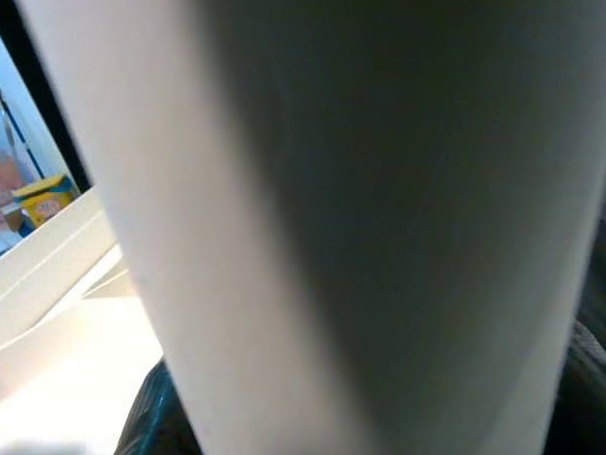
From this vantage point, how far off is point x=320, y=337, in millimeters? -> 52
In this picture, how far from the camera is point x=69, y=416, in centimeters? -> 22.8
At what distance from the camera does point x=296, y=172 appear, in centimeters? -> 4.5
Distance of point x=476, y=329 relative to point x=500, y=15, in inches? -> 1.4
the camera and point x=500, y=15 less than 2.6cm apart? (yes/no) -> No
